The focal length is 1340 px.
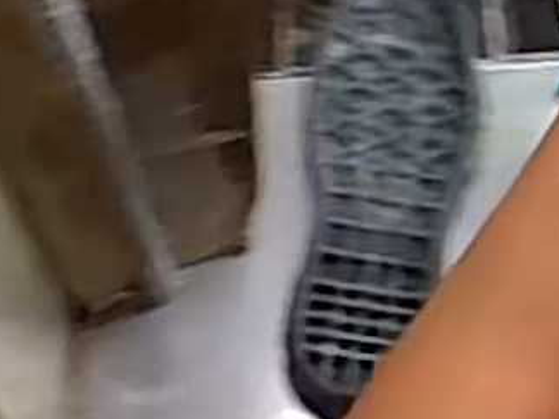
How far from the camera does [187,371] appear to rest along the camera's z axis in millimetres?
775

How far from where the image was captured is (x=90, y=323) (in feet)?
2.556

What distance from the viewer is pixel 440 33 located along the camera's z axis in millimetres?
844

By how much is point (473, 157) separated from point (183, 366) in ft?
0.709

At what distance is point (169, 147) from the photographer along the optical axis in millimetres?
658

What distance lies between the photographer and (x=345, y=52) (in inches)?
33.24

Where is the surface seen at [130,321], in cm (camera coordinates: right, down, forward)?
(-8.6, 6.5, 78.2)

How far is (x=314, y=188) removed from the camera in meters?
0.795

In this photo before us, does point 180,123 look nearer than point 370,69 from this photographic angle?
Yes

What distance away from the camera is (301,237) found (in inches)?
31.00

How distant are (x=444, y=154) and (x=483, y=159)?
2.5 cm

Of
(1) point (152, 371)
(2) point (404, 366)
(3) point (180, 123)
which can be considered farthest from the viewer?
(1) point (152, 371)

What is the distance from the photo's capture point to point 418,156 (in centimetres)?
81.3

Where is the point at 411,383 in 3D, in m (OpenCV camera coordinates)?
(0.037, 0.049, 0.373)

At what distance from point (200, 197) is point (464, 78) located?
0.213m

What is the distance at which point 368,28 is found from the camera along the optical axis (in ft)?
2.777

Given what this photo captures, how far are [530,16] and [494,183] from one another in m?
0.500

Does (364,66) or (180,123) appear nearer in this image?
(180,123)

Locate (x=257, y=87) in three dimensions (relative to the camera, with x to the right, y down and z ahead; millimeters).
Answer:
(-13, -77, 840)

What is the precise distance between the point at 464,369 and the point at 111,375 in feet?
1.409

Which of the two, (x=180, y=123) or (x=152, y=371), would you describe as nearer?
(x=180, y=123)

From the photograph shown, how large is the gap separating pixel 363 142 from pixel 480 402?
46.3cm

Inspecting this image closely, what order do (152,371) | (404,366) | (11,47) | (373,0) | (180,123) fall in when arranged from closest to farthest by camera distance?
(404,366), (11,47), (180,123), (152,371), (373,0)
